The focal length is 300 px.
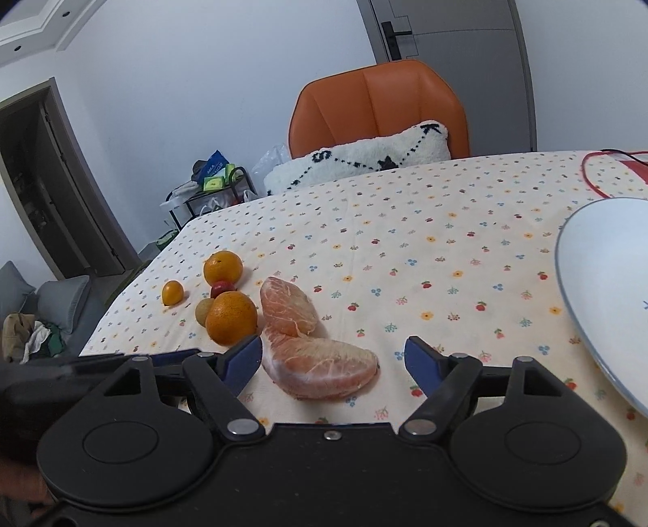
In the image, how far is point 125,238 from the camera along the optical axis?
230.1 cm

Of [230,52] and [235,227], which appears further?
[230,52]

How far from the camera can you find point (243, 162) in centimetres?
190.4

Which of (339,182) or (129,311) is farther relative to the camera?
(339,182)

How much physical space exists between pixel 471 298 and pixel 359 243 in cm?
12.6

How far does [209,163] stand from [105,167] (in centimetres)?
125.0

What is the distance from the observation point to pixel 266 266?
0.30m

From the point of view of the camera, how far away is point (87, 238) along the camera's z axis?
90.46 inches

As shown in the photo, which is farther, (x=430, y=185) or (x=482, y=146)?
(x=482, y=146)

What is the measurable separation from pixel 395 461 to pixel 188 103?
7.314ft

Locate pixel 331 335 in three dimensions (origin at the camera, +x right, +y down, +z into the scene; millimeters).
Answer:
(-1, 46, 202)

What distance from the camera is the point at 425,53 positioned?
1.29 meters

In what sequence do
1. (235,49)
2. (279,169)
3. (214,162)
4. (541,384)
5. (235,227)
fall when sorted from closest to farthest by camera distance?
1. (541,384)
2. (235,227)
3. (279,169)
4. (235,49)
5. (214,162)

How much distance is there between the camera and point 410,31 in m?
1.22

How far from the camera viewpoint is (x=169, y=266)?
384 millimetres

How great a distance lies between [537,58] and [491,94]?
1.272 feet

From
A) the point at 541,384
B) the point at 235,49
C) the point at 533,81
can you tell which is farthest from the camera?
the point at 235,49

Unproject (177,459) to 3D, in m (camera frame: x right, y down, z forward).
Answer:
(-0.029, 0.035, 0.042)

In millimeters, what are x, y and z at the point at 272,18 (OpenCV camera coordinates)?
(-350, -1442, 1275)

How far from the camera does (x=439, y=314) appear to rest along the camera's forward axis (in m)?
0.19

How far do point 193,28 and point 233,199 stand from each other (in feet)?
4.10

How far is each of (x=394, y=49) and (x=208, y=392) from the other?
5.833ft

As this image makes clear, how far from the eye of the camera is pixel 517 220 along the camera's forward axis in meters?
0.24
